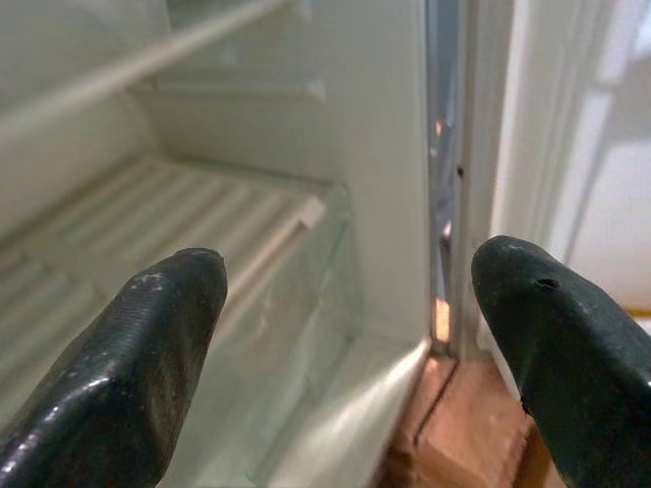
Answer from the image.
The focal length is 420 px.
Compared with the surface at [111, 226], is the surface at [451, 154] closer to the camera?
Yes
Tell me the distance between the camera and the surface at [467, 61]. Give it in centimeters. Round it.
28 centimetres
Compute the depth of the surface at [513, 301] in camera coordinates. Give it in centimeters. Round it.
8 centimetres
